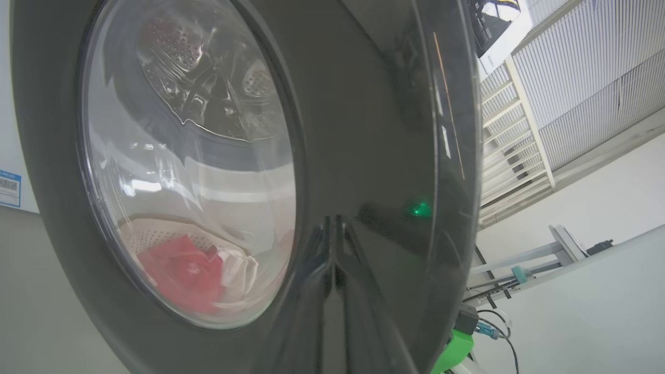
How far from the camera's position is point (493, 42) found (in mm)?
395

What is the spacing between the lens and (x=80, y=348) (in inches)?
17.34

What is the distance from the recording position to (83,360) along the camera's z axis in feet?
1.418
